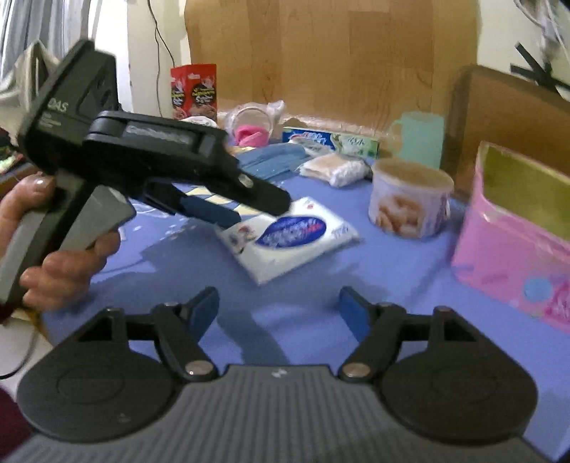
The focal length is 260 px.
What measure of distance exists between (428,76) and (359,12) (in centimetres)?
18.9

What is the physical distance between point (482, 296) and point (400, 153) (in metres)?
0.336

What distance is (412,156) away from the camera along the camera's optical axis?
402mm

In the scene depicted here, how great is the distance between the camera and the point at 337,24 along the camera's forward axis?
420mm

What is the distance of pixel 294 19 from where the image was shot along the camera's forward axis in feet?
1.505

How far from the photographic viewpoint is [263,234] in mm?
216

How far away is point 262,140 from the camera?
1.305ft

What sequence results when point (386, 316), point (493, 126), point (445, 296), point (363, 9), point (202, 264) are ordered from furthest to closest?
point (363, 9) → point (493, 126) → point (202, 264) → point (445, 296) → point (386, 316)

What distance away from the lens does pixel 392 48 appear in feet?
1.286

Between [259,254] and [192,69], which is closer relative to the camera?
[259,254]

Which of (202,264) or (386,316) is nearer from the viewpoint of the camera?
(386,316)

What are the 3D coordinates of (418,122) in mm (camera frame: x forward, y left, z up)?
(365, -229, 174)

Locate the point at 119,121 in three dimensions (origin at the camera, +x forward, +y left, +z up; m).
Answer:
(0.107, 0.079, 0.053)

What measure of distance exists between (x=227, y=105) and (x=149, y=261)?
1.985 ft

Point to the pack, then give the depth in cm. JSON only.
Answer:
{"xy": [288, 238], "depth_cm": 21.0}

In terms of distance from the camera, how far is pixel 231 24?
0.532m

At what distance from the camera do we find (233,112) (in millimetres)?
482

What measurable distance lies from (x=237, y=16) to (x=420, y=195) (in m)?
0.645
